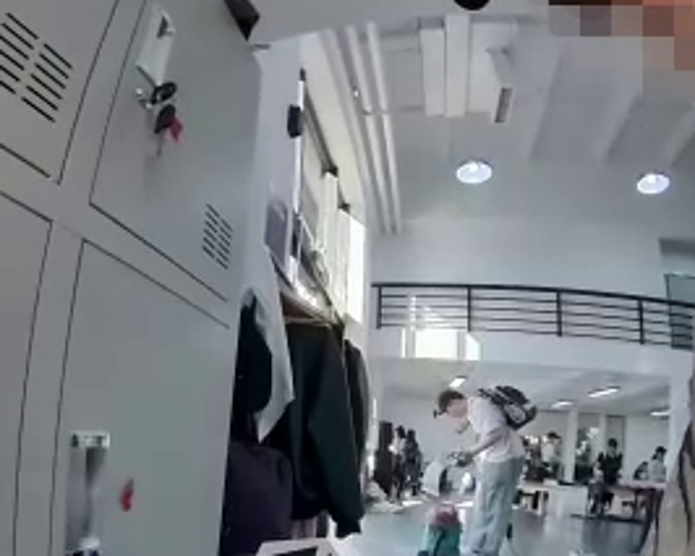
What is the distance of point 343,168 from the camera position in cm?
513.2

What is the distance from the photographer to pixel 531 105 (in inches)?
194.50

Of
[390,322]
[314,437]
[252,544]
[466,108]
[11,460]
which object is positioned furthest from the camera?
[390,322]

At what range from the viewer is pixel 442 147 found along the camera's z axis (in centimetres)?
570.5

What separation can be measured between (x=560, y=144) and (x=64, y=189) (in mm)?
6275

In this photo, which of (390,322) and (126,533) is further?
(390,322)

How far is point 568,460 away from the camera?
519.8cm

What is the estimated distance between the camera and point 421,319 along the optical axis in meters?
5.666

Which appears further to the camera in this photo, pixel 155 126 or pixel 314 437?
pixel 314 437

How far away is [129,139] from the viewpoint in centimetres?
33.5

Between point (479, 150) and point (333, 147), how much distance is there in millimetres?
2084

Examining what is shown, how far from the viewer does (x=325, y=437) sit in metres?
1.146

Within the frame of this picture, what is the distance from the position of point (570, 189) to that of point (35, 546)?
680.5cm

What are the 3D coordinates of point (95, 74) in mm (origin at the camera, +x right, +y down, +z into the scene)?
(-192, -187, 296)

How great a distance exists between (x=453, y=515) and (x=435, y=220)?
406.2 centimetres

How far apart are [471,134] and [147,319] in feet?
18.864

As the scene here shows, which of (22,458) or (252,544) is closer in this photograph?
(22,458)

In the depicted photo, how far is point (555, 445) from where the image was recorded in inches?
208.53

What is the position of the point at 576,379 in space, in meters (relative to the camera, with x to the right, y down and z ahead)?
(3.280, 1.210, 5.441)

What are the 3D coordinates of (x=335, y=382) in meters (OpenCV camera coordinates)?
(-0.030, 0.332, 1.271)

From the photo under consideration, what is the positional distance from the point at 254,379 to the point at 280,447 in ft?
0.794

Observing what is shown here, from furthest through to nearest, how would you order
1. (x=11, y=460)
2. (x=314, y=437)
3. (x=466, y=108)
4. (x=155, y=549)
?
1. (x=466, y=108)
2. (x=314, y=437)
3. (x=155, y=549)
4. (x=11, y=460)

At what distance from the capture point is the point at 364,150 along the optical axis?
16.734 ft
